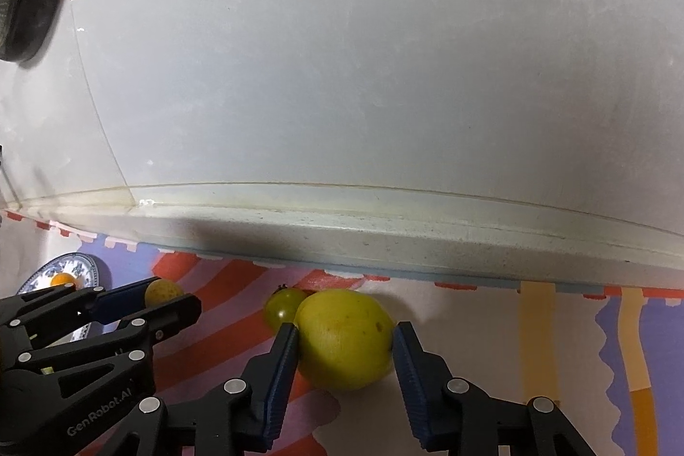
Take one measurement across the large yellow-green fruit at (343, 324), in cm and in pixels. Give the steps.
True span ≈ 4.2 cm
Edges: (343, 288), (343, 390)
Span in the image = 390 - 288 = 102 px
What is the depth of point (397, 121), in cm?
13.1
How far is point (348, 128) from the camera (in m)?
0.140
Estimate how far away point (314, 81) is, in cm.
12.5
